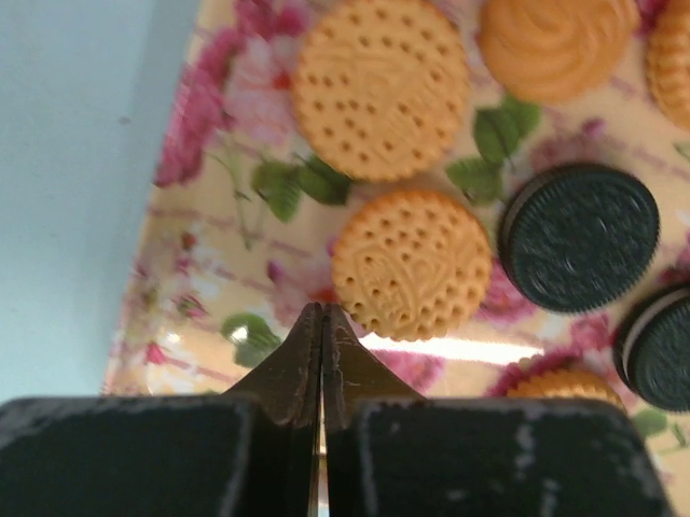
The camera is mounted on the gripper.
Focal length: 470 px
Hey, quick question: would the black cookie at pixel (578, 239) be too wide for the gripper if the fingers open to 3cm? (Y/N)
Y.
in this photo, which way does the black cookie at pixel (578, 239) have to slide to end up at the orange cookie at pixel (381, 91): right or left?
Left.
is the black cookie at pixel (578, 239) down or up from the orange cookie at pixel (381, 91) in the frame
Down.
